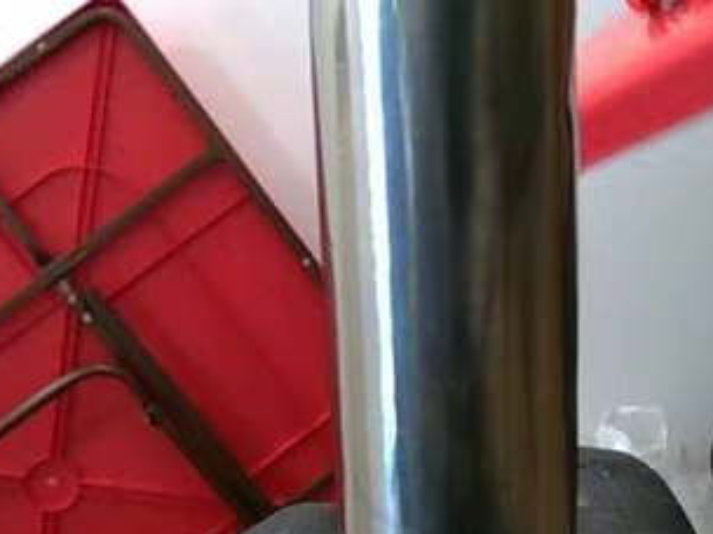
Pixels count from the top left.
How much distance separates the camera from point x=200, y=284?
Around 1151 mm.
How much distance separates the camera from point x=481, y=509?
Around 63 mm.
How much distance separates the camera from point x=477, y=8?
Around 60 mm.
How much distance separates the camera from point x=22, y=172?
Around 1115 mm.
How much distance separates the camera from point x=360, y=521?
Around 67 mm.
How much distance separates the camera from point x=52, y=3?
Around 1097 mm.
